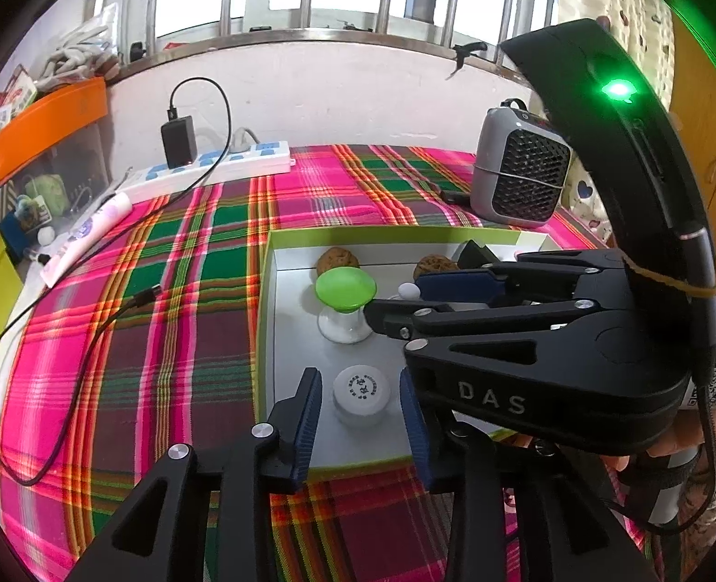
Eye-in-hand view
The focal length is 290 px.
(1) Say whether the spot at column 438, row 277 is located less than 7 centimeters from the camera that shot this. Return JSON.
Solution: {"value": false}
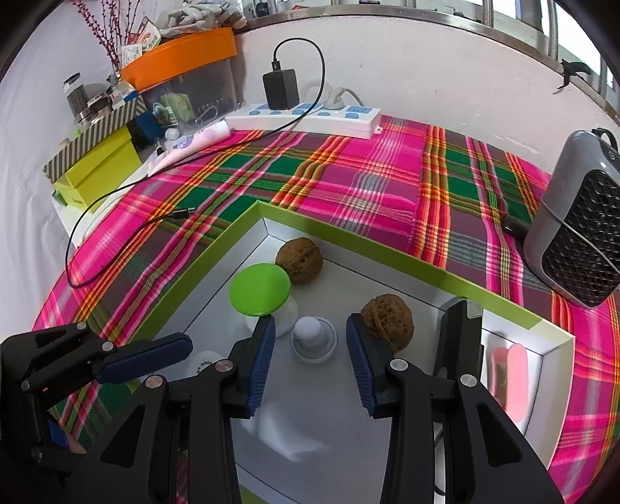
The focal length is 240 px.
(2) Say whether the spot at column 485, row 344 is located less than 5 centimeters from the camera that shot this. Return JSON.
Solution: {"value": false}
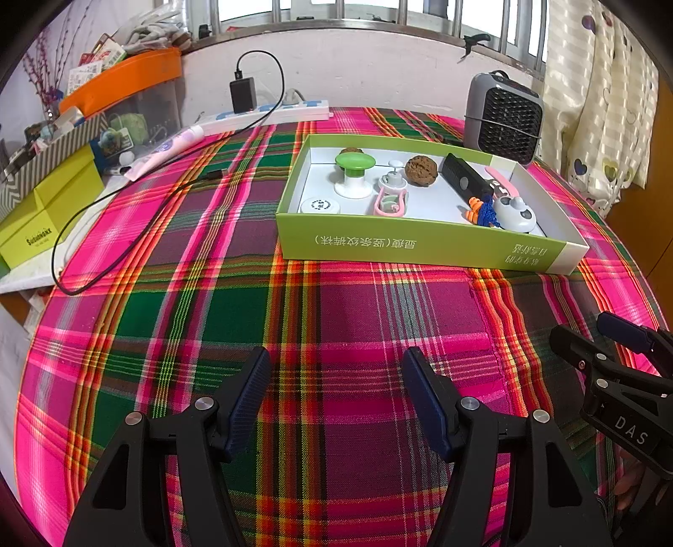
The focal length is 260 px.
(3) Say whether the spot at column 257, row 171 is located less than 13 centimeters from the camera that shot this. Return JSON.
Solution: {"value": false}
